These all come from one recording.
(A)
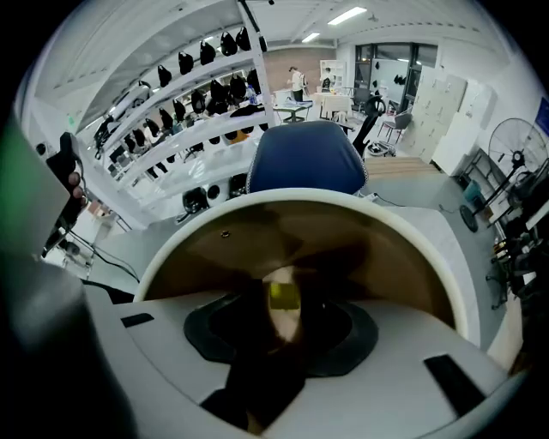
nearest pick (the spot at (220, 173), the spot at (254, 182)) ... The spot at (254, 182)
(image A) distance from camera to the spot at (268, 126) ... 80.8 cm
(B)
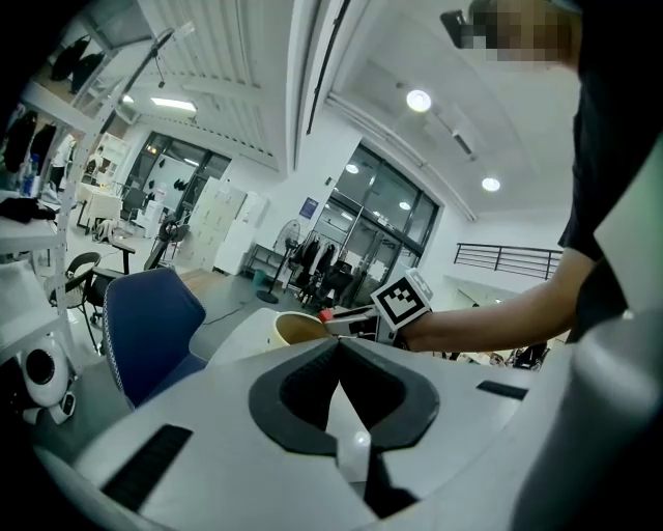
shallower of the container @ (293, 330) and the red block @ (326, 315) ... The red block
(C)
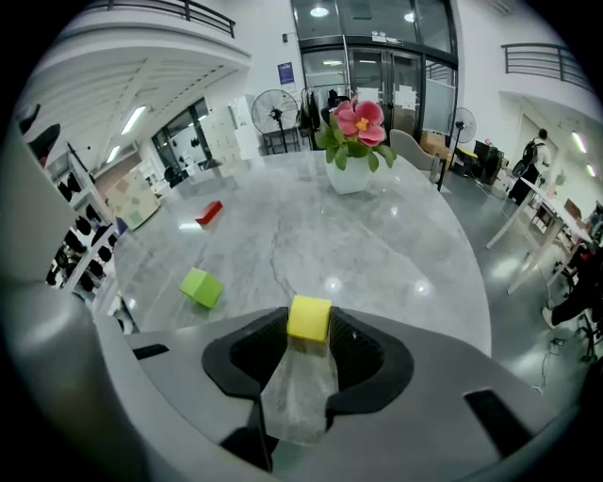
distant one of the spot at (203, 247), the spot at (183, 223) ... The spot at (183, 223)
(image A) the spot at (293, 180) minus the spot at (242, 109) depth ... -36.5 cm
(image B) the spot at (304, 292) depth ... 318.0 cm
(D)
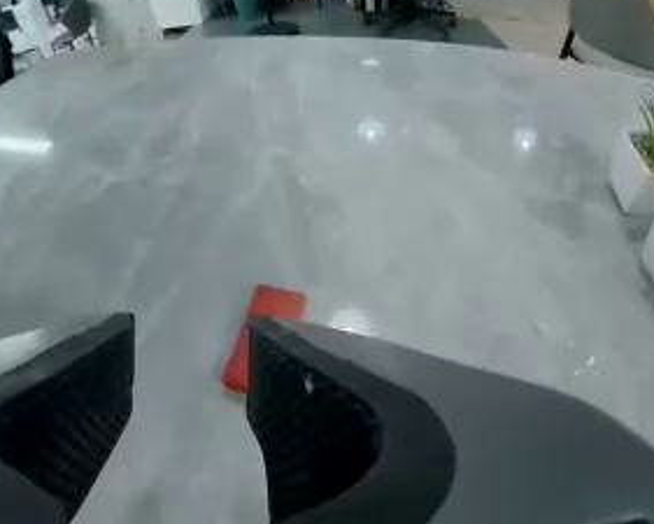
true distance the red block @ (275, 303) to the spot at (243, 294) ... 3.0 cm
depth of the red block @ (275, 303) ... 21.5 cm
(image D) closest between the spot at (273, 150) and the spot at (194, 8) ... The spot at (273, 150)
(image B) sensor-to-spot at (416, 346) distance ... 21.7 cm
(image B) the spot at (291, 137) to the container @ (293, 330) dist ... 273.0 cm
